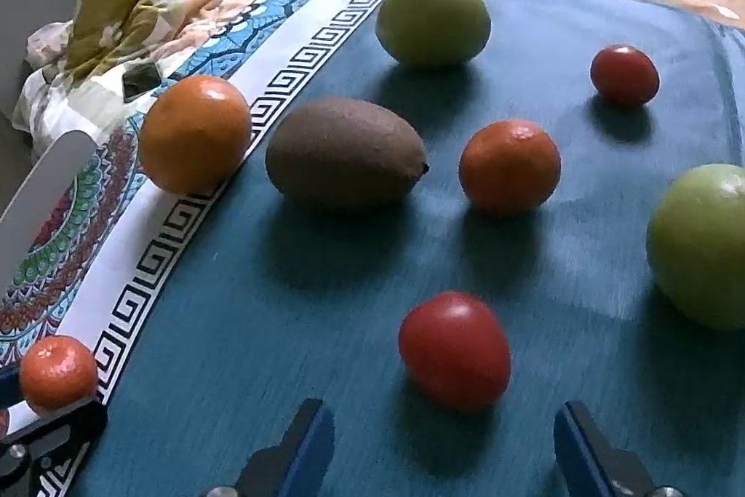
Question: In standard image coordinates, where y grows downward, which of the red tomato at (453, 346) or the orange at (510, 165) has the larger y value?
Answer: the red tomato

Question: A person stands in front of the camera, facing it. Which of their hands, right or left, is nearer to the orange at (510, 165)?
Answer: left

